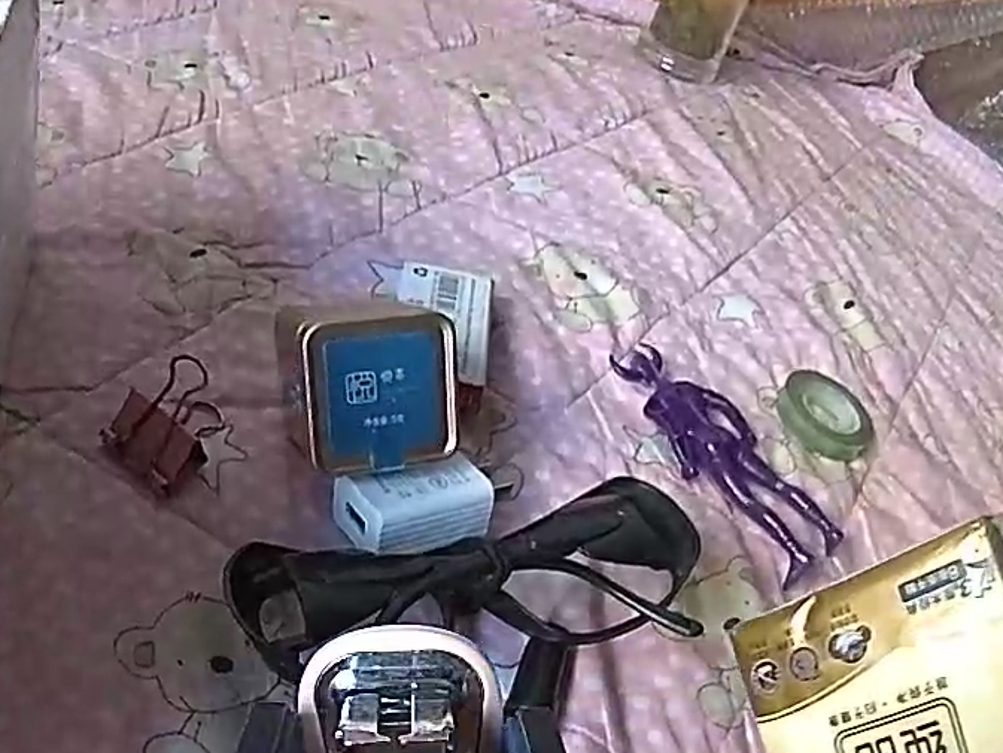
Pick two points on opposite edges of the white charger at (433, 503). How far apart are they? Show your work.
True size ≈ 5.2 cm
Edges: (335, 523), (494, 491)
Size in pixels = √((494 - 335)² + (523 - 491)²) = 162 px
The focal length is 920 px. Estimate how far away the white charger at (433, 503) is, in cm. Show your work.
Distance from the camera = focal length · true size / size in pixels = 920 · 5.2 / 162 = 29.5 cm
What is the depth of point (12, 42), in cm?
24.1
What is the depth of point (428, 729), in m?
0.116
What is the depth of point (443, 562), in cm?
26.8
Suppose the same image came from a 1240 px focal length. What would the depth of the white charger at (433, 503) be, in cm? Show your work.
Distance from the camera = focal length · true size / size in pixels = 1240 · 5.2 / 162 = 39.8 cm
